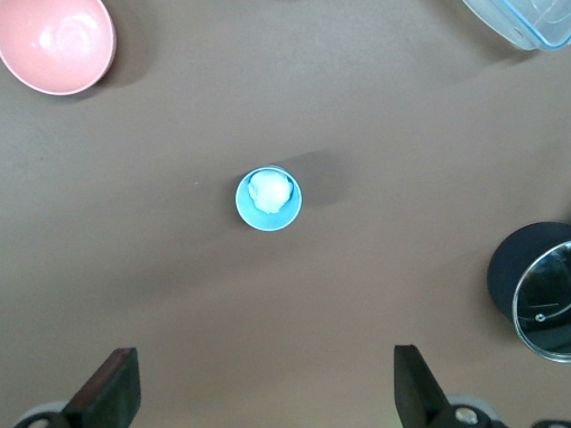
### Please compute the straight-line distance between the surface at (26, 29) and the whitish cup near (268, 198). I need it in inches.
14.0 inches

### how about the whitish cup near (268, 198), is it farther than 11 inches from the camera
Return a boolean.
true

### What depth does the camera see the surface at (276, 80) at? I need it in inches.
21.5 inches

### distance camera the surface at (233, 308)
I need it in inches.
25.0 inches

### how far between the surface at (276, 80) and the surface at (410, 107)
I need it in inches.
6.9 inches

